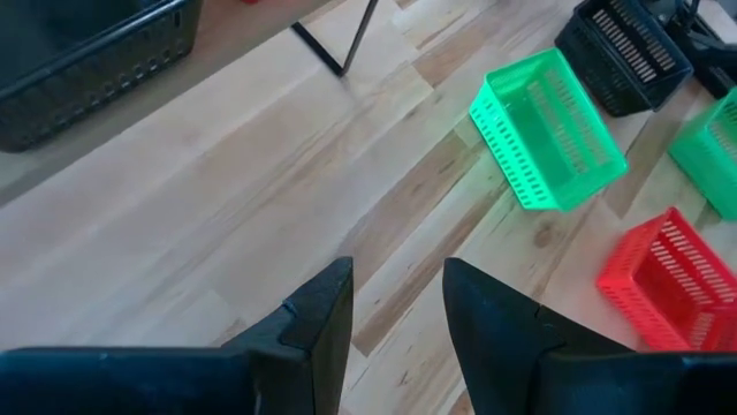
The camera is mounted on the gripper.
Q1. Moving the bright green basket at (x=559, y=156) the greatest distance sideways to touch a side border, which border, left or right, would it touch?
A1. Left.

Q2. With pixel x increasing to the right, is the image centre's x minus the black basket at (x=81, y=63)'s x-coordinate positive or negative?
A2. Positive.

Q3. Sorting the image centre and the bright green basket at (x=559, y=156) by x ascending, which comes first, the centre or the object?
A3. The centre.

